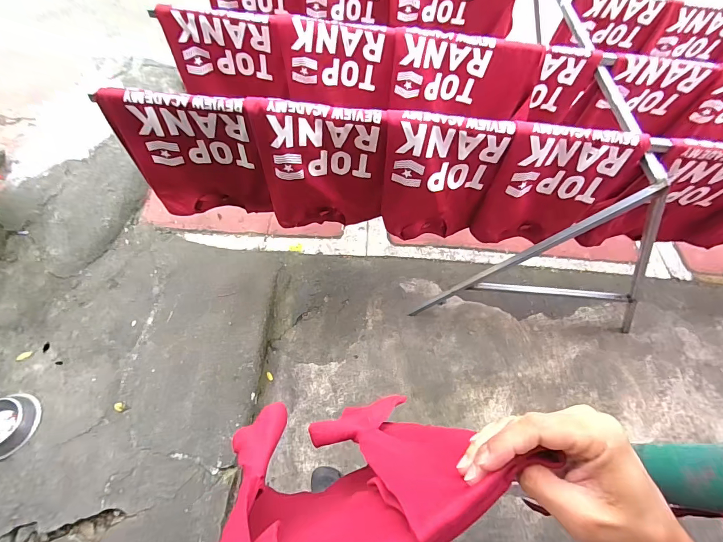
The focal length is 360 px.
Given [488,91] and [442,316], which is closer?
[488,91]

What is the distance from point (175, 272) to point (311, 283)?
0.478 metres

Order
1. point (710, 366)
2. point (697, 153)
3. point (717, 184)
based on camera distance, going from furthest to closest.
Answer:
point (710, 366) → point (717, 184) → point (697, 153)

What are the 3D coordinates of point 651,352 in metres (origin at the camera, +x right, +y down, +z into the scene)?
(0.998, 0.281, 1.236)

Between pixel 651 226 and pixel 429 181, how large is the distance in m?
0.504

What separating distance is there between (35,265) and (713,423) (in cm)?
232.4

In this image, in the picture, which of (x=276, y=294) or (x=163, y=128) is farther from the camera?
(x=276, y=294)

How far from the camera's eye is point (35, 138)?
1.507 meters

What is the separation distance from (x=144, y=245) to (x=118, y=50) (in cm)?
108.8

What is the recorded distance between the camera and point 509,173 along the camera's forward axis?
0.788 m

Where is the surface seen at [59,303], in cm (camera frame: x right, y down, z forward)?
(-100.1, 10.8, 119.0)

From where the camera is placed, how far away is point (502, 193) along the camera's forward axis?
0.830m

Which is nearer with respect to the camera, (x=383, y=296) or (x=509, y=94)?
(x=509, y=94)

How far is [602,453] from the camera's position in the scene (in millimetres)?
212

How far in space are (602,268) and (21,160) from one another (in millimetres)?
2339

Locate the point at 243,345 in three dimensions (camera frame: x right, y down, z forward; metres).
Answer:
(-0.375, 0.236, 1.140)

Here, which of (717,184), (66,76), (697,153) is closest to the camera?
(697,153)

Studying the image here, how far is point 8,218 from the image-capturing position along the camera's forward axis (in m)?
1.310

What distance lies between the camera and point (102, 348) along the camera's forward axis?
111.3 centimetres

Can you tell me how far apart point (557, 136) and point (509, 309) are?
2.304ft

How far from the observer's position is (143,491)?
93.2 centimetres

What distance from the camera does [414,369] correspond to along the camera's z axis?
1.196 m

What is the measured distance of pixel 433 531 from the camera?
0.209 m
